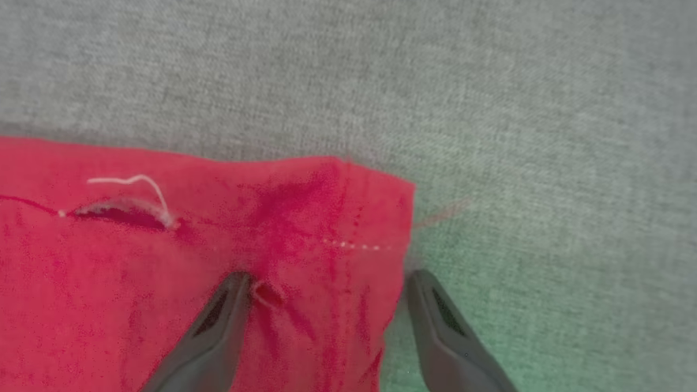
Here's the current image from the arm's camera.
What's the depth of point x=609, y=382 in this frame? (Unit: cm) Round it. About 11cm
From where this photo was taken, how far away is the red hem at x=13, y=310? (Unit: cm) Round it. About 9cm
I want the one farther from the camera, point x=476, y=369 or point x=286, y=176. Point x=286, y=176
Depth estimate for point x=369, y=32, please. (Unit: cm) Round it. About 12cm
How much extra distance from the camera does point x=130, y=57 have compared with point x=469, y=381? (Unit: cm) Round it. About 4cm
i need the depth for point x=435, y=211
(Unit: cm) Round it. About 11cm
